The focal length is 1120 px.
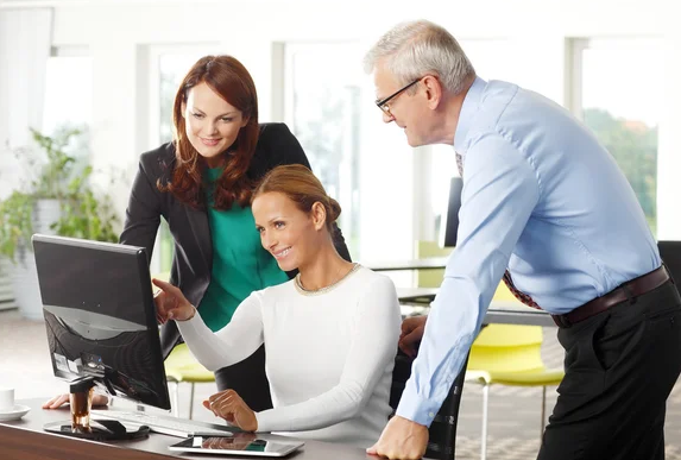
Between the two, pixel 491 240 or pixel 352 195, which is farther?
pixel 352 195

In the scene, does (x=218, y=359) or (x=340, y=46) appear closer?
(x=218, y=359)

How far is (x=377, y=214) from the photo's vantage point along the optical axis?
28.2 feet

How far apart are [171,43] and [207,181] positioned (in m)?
6.67

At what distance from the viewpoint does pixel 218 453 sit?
73.5 inches

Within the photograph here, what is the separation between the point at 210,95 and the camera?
2641 mm

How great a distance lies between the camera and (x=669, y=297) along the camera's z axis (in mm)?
2090

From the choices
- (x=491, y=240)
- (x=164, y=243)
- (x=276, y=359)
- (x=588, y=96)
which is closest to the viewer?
(x=491, y=240)

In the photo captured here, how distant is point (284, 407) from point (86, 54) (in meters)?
7.89

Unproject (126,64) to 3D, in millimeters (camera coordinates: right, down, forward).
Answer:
(-1768, -1366, 9271)

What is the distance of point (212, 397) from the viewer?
2037mm

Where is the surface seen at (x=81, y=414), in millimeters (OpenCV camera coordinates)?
(-483, 344, 2091)

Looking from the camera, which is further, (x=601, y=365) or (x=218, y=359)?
(x=218, y=359)

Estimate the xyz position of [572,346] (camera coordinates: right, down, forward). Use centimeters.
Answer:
(45, 22, 215)

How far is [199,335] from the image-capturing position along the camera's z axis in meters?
2.44

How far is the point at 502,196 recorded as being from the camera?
1905 mm

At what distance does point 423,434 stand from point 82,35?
820cm

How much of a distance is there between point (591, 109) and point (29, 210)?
4434 mm

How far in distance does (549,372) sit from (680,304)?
6.93 ft

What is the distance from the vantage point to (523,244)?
6.93 ft

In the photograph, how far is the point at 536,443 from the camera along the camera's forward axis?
500cm

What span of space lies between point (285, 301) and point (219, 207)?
0.40 m

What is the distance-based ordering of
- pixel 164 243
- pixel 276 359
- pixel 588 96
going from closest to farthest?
pixel 276 359
pixel 588 96
pixel 164 243
